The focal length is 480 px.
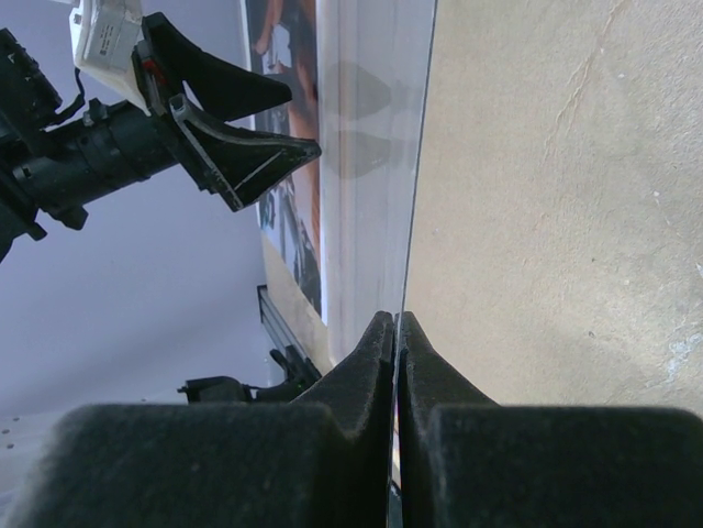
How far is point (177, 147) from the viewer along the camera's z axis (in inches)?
13.81

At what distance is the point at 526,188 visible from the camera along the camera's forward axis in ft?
0.656

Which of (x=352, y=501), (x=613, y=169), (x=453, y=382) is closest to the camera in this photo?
(x=352, y=501)

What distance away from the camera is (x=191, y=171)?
36.8cm

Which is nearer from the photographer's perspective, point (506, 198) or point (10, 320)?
point (506, 198)

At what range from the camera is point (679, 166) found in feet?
0.445

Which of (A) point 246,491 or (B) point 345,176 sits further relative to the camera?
(B) point 345,176

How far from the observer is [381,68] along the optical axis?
303 mm

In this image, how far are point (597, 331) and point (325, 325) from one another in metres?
0.361

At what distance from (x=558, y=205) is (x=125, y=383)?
807 millimetres

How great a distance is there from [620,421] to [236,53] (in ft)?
2.536

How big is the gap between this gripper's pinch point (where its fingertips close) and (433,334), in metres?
0.157

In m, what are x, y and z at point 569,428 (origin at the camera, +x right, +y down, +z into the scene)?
(0.015, 0.012, 0.032)

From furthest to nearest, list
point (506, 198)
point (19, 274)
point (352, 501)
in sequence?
point (19, 274), point (506, 198), point (352, 501)

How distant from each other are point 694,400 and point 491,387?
11.4 cm

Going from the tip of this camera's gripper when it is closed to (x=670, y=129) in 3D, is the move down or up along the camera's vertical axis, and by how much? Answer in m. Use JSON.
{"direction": "up", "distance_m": 0.059}

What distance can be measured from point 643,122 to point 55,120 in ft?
1.208

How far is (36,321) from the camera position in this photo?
2.423 feet

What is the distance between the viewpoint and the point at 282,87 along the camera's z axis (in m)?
0.438

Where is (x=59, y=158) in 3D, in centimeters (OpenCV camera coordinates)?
(-20.4, -7.4, 35.7)

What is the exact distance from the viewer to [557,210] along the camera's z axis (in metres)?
0.185

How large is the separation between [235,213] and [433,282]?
0.566 m

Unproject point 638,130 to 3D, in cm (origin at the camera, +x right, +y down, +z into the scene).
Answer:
(9.3, -4.4, 14.6)

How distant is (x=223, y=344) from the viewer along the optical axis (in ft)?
2.825

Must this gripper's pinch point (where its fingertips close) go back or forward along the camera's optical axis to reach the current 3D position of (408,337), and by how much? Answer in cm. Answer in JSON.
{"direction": "back", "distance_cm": 3.2}

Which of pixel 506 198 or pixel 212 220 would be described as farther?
pixel 212 220

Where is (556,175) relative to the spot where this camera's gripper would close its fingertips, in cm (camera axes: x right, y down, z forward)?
(6.8, -5.3, 3.4)
